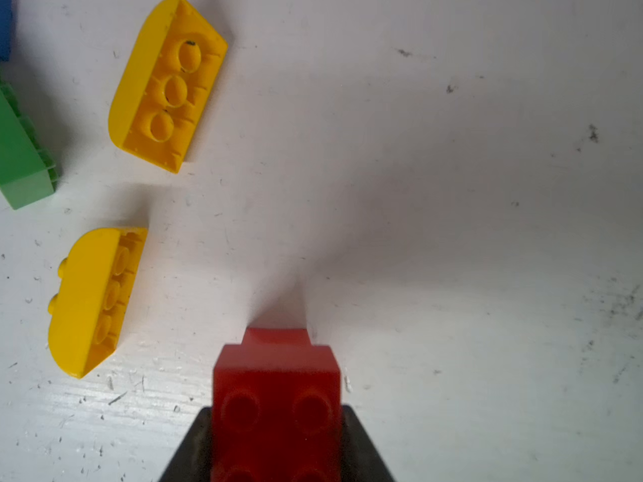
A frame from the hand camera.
(1) Looking at this frame, how far are the fingertips from the wider red top brick near (276, 435) in centimetres?
Solution: 1.9
